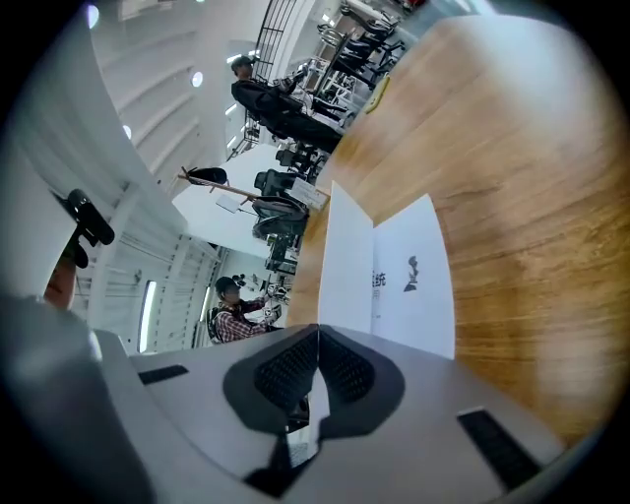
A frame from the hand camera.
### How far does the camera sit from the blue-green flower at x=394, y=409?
The camera can't see the blue-green flower from here.

